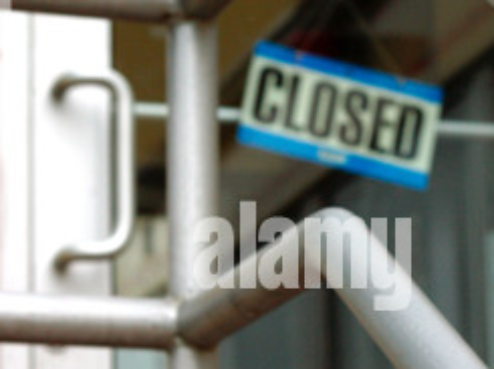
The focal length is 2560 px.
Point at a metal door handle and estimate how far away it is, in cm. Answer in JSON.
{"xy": [119, 166], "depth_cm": 336.6}
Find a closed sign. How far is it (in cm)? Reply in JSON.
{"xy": [339, 115], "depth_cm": 366.9}
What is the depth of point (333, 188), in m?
3.676
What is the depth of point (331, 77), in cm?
370.2
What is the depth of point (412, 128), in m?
3.711
